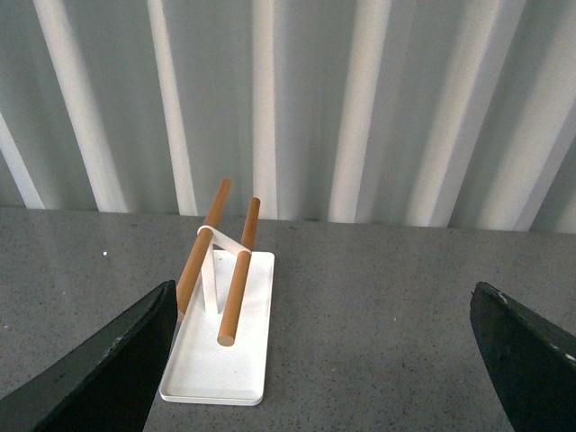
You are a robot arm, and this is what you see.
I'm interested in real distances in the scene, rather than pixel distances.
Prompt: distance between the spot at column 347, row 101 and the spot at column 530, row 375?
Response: 54.4 centimeters.

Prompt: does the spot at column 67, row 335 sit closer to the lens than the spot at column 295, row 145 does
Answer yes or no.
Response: Yes.

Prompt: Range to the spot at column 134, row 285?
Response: 51.4 centimeters.

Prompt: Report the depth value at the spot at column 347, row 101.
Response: 57.2 centimeters.

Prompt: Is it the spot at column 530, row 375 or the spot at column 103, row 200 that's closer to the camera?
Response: The spot at column 530, row 375.

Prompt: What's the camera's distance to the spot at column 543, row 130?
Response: 57.2 centimeters.

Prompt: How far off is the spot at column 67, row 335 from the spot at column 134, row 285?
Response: 10.4 centimeters.

